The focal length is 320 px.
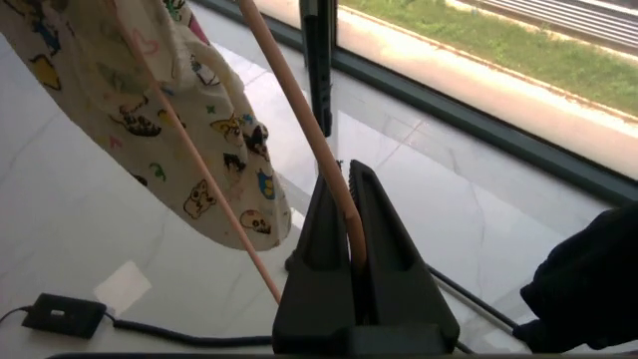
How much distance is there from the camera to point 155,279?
3.043ft

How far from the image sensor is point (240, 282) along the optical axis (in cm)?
91.2

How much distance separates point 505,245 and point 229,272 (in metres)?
0.78

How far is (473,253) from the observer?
2.914 ft

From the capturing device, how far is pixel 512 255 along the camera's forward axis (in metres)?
0.87

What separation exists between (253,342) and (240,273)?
0.19 meters

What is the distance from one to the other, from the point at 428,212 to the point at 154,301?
32.60 inches

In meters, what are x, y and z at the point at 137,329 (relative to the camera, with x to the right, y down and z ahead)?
(-0.483, 0.406, 0.861)

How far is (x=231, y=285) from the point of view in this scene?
909 mm

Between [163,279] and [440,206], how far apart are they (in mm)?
839

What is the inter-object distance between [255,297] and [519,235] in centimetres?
75.5

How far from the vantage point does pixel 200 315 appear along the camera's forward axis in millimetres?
874

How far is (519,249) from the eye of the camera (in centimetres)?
87.7

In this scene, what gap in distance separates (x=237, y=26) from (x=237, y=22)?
35 mm

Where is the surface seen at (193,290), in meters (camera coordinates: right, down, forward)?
(-0.347, 0.316, 0.910)

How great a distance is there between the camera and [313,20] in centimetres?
49.2

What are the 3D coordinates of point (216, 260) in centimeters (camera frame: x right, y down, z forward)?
(-29.3, 24.0, 94.6)

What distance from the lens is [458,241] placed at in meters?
0.91
